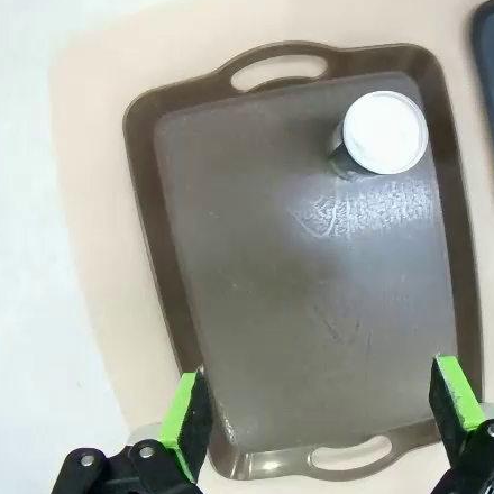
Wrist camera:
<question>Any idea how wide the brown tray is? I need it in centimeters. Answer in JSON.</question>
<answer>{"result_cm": 29}</answer>
